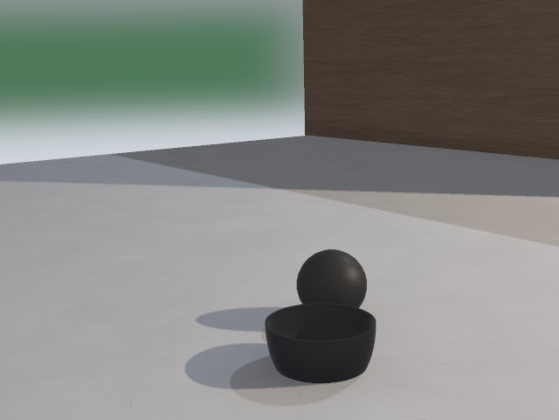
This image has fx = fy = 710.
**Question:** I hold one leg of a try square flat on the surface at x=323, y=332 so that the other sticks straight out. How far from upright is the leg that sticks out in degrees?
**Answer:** 75

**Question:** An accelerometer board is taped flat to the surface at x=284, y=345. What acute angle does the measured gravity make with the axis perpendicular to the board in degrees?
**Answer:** 87

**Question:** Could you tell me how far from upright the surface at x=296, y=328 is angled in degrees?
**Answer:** 11

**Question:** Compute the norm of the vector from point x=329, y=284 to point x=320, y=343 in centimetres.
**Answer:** 7.7

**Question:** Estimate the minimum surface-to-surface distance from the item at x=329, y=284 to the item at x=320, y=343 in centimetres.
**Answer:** 1.9

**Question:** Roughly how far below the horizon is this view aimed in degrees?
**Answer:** 11

